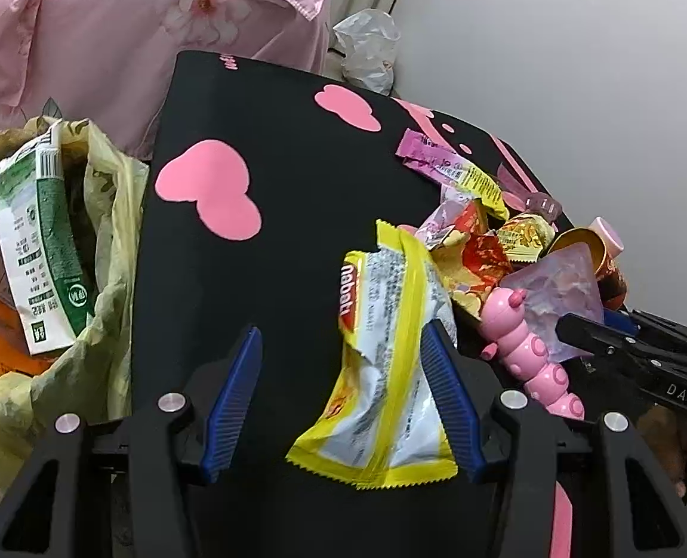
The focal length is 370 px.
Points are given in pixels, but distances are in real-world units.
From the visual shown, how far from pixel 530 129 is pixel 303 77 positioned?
870 millimetres

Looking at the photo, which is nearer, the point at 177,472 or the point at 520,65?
the point at 177,472

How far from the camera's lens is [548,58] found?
82.6 centimetres

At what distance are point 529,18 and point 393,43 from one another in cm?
85.9

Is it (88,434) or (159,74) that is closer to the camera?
(88,434)

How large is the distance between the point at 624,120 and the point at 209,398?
0.979 meters

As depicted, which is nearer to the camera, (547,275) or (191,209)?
(191,209)

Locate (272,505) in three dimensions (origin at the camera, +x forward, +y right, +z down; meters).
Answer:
(0.122, -0.027, 0.089)

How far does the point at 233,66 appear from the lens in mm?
317

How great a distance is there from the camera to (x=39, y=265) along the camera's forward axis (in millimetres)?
178

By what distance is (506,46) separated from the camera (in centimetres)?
98.9

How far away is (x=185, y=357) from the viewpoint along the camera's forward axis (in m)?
0.144

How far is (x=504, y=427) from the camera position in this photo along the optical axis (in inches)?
2.88

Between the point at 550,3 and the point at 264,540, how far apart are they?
132.7 cm

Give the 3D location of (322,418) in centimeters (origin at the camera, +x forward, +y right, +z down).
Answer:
(14.6, -0.9, 5.9)

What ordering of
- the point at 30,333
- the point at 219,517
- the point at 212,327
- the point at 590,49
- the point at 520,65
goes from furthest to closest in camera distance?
the point at 520,65, the point at 590,49, the point at 30,333, the point at 212,327, the point at 219,517

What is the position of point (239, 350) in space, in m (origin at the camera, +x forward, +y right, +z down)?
(0.103, -0.030, 0.021)

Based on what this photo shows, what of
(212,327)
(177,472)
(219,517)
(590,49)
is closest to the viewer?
(177,472)

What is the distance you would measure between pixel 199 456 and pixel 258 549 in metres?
0.078

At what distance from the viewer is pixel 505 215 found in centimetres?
32.8

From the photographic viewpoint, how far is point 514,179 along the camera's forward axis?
0.447m

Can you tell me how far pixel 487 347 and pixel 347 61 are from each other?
1.790 m

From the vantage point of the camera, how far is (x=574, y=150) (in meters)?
0.792
